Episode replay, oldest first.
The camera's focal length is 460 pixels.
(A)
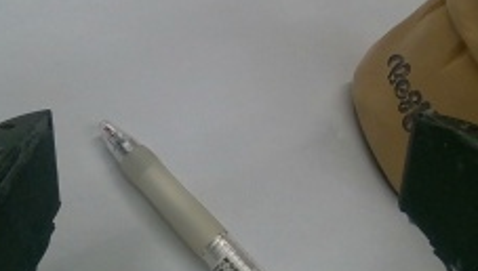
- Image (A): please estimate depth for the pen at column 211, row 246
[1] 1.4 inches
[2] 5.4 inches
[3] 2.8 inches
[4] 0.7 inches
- [2] 5.4 inches
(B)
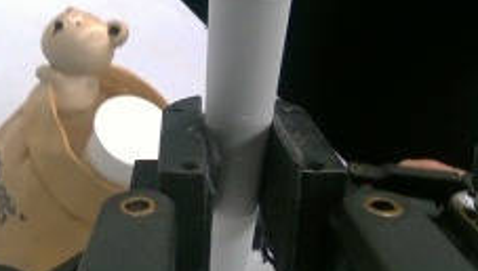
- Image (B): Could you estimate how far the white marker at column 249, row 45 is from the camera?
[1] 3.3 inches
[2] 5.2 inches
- [1] 3.3 inches
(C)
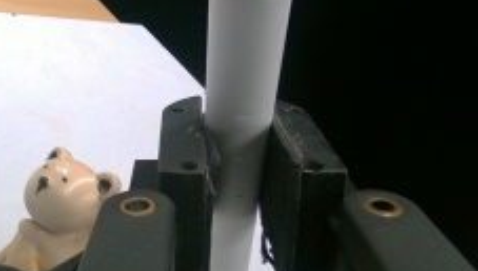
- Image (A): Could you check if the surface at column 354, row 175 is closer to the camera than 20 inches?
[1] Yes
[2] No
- [1] Yes
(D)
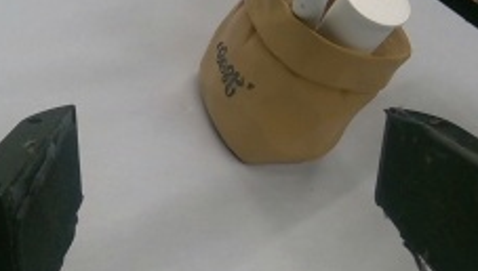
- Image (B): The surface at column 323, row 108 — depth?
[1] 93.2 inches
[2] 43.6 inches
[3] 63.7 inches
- [2] 43.6 inches
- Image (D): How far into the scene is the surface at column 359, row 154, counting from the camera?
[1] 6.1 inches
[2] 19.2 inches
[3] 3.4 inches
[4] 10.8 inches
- [4] 10.8 inches
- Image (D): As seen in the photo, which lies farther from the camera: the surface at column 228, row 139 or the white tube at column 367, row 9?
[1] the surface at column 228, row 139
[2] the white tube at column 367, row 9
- [1] the surface at column 228, row 139
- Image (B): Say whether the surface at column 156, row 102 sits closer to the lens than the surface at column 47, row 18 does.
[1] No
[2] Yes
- [2] Yes
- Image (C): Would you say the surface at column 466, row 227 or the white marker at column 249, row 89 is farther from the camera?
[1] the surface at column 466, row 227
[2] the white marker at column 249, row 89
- [1] the surface at column 466, row 227
